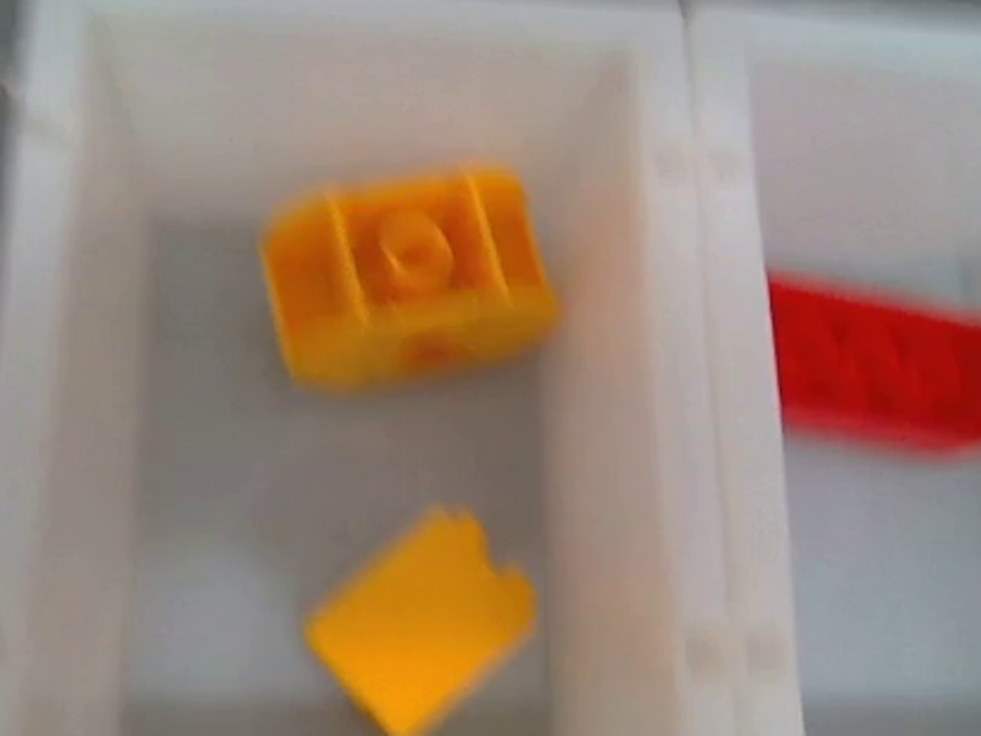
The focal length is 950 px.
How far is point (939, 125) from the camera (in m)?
0.196
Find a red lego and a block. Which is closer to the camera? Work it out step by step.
Red lego: pixel (888, 370), depth ≈ 22.4 cm
Block: pixel (430, 619), depth ≈ 19.3 cm
Depths: 19.3 < 22.4
Answer: block
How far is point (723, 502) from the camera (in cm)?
15.6
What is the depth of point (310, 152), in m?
0.209
